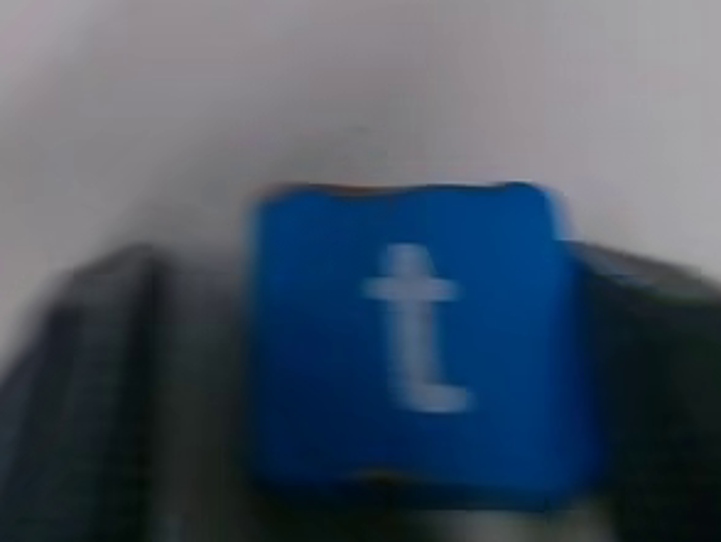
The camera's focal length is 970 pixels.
estimated 3D distance, the spot at (344, 165) to the spot at (457, 339) (cm)	2.8
spatial distance the spot at (6, 251) to the spot at (575, 295) (cm)	6.1
the spot at (344, 165) z-depth (cm)	11.2
